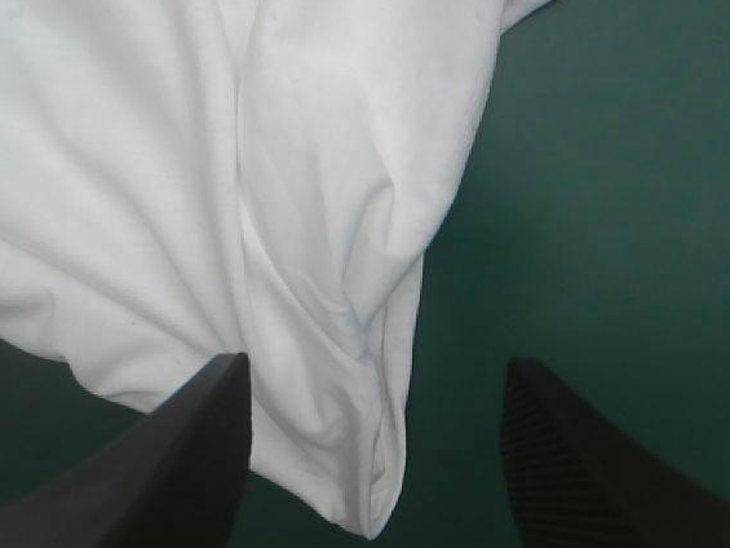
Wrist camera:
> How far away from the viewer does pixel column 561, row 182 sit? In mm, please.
Approximately 237 mm.
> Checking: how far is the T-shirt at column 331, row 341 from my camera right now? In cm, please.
About 21.5 cm.
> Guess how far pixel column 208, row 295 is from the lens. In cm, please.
It's about 23.2 cm away.
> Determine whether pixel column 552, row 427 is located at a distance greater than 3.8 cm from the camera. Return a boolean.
true
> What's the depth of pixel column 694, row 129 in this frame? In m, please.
Close to 0.228 m.
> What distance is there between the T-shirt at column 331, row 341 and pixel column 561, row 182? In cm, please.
10.4 cm
